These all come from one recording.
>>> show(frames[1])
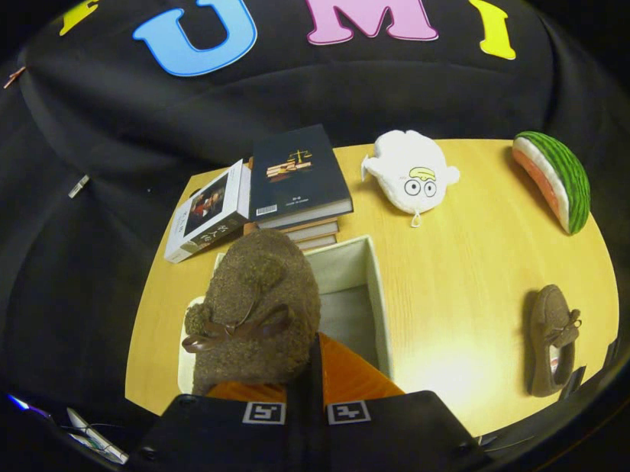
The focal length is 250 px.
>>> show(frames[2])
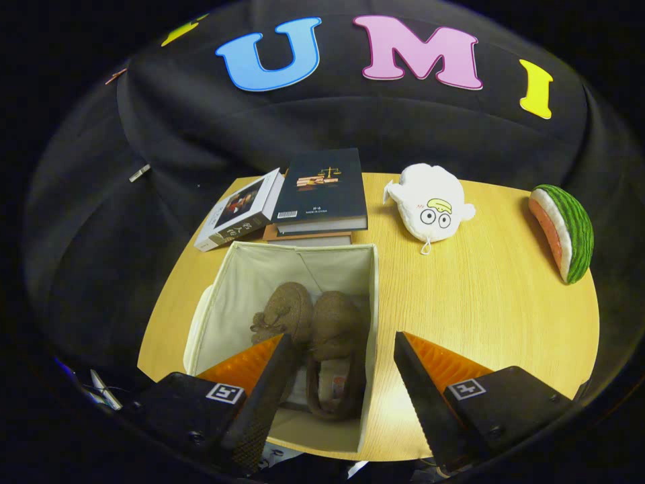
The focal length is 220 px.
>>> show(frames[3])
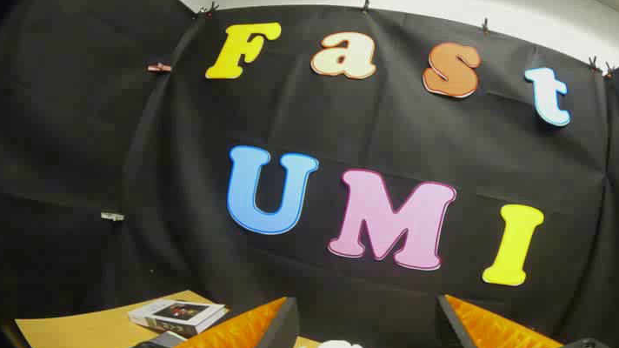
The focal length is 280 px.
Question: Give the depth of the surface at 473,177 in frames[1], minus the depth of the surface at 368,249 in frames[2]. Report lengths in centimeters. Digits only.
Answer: 25.6

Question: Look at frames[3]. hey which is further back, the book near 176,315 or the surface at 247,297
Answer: surface at 247,297

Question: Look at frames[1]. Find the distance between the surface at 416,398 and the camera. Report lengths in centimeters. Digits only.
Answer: 6.4

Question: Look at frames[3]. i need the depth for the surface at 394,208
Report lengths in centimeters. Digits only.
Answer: 83.5

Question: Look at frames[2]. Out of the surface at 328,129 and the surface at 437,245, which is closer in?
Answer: surface at 437,245

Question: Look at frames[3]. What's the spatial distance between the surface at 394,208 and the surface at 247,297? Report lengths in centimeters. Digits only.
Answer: 62.7

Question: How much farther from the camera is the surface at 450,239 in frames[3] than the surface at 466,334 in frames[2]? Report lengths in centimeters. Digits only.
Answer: 48.8

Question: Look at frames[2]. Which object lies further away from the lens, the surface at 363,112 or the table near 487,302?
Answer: surface at 363,112

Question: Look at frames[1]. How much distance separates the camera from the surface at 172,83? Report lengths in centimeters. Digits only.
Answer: 48.0

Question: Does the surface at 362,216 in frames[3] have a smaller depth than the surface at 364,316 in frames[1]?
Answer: no

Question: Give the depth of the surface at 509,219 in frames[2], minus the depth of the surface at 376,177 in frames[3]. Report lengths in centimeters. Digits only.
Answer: -45.3

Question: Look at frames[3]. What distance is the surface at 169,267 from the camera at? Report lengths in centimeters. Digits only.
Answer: 101.4

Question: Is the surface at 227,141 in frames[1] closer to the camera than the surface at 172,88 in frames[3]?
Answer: yes

